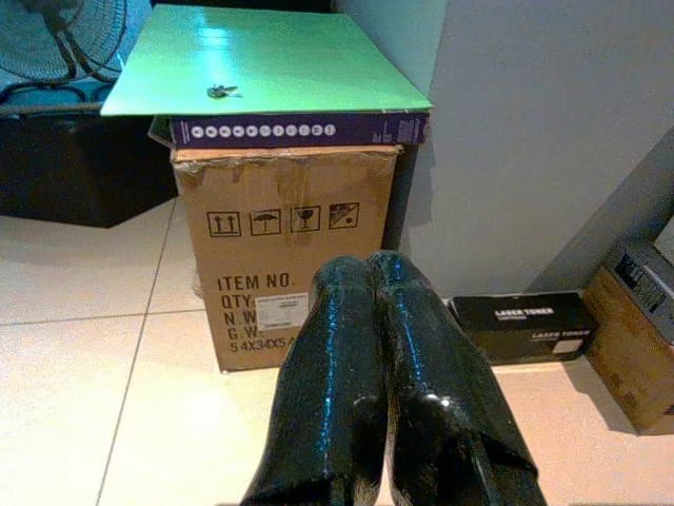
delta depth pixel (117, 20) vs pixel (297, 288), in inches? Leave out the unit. 12.0
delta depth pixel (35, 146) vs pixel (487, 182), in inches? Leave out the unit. 12.8
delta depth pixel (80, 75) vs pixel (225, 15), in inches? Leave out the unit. 9.1
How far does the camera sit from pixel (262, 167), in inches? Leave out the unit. 22.2
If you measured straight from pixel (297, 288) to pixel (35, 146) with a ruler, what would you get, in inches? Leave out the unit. 32.1
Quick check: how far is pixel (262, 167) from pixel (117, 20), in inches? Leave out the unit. 30.5
